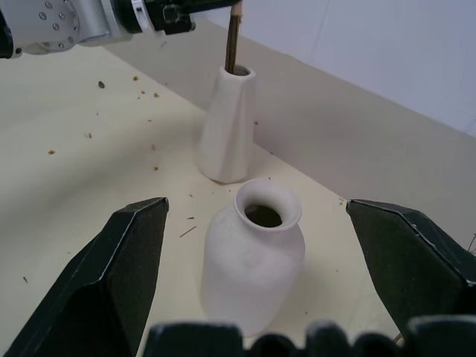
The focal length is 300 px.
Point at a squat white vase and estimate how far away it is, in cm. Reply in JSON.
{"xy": [253, 258], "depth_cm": 19.5}
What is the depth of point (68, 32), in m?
0.256
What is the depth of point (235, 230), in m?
0.201
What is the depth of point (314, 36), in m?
0.731
